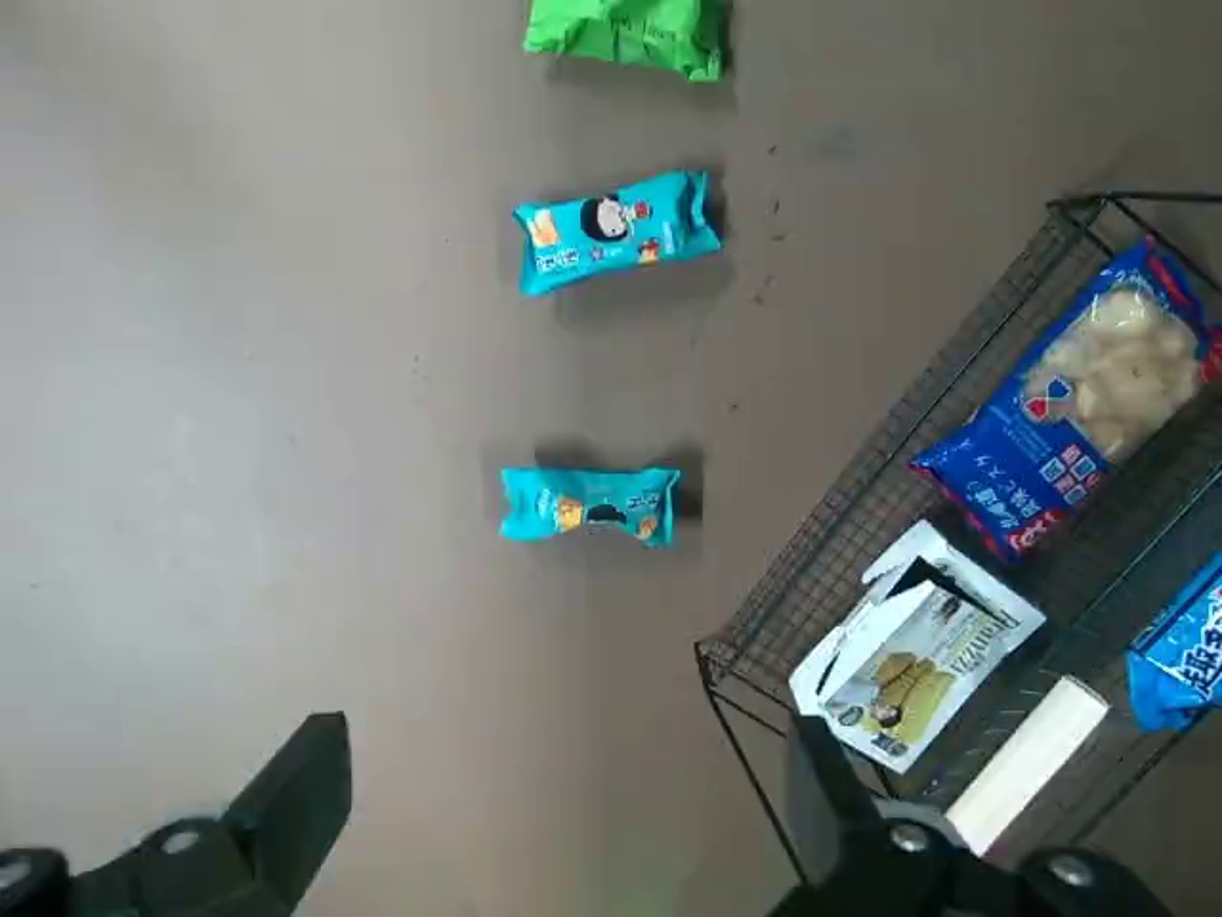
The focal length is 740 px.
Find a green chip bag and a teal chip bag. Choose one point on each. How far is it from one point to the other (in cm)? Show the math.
Green chip bag: pixel (663, 33), depth ≈ 43.3 cm
Teal chip bag: pixel (554, 501), depth ≈ 49.0 cm
Difference across the image ≈ 28.7 cm
Depth difference = 49.0 - 43.3 = 5.7 cm
Distance = sqrt(difference across the image^2 + depth difference^2) = sqrt(28.7^2 + 5.7^2) = 29.3 cm
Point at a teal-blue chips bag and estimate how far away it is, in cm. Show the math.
Pixel: (652, 220)
Opposite edges: (525, 251), (704, 211)
Apparent size = sqrt((704 - 525)^2 + (251 - 211)^2) = 183 px
Actual size ≈ 11.6 cm
Distance = focal length * actual size / apparent size = 740 * 11.6 / 183 = 46.9 cm
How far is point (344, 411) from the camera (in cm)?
52.2
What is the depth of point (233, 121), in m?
0.477
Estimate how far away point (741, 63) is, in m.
0.469
